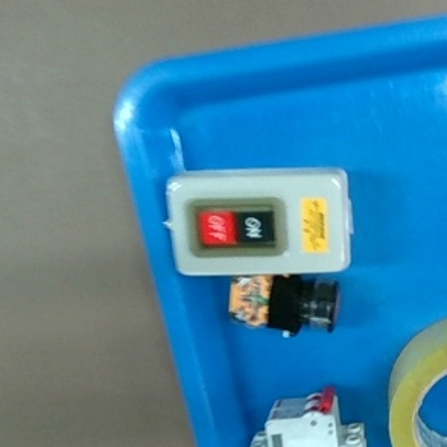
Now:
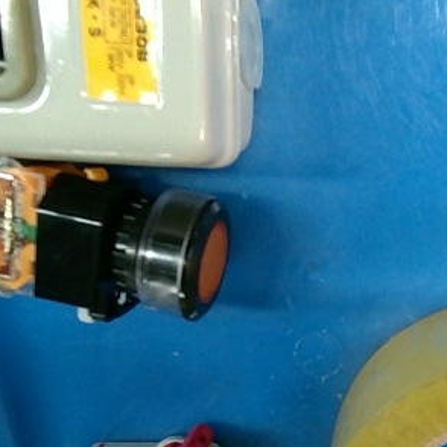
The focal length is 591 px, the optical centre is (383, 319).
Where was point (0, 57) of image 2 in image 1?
[273, 240]
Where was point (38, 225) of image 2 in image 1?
[269, 298]
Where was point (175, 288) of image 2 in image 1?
[326, 319]
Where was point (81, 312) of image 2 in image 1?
[285, 333]
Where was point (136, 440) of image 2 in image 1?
[295, 396]
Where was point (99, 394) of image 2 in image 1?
[278, 374]
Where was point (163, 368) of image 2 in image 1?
[309, 359]
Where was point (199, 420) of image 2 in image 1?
[326, 383]
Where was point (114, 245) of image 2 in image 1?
[299, 303]
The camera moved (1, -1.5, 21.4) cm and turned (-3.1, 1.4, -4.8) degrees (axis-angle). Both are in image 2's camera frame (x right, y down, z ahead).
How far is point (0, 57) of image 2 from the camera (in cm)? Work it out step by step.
In image 1: (273, 240)
Lens distortion: too large to triangulate
Depth ≈ 11.6 cm
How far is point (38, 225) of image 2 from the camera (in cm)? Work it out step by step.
In image 1: (269, 298)
Lens distortion: small
Without the rotation = (269, 298) rotated by (3.1, -1.4, 4.8) degrees = (257, 256)
Parallax in x = 257 - 38 = 219 px
Pixels from centre = 257 - 383 = -126 px
Depth = (focal length * move right - pixels from centre * move ahead) / parallax = (591 * 1 - (-126) * 21.4) / 219 = (591 - (-2696.4)) / 219 = 3287.4 / 219 = 15.0 cm
